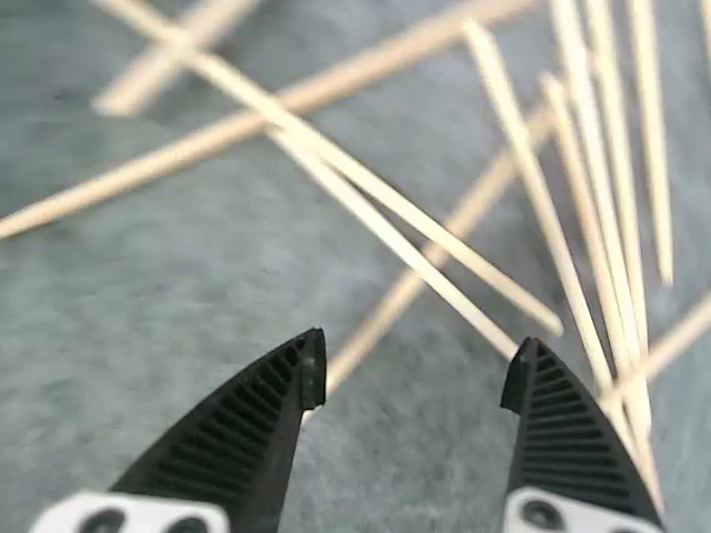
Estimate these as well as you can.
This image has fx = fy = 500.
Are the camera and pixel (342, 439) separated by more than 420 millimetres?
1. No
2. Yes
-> 1
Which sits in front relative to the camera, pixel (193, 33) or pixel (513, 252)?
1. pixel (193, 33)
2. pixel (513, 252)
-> 1
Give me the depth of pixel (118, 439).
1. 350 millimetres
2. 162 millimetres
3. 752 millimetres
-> 2
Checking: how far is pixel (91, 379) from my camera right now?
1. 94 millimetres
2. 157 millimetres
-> 2
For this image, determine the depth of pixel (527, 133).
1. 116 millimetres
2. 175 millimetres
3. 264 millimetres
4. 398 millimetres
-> 2
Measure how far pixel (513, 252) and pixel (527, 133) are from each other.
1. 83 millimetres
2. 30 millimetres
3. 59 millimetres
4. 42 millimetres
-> 4
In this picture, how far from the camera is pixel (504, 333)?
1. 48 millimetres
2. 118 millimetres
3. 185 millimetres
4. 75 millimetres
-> 3
